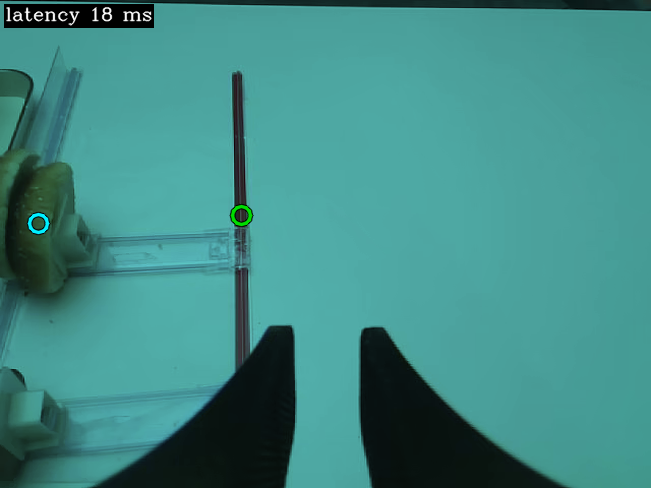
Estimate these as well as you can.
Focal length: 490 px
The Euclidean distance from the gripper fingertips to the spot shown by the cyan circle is 27 cm.
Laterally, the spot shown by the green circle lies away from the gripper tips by 7 cm to the left.
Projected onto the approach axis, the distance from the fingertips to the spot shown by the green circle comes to 30 cm.
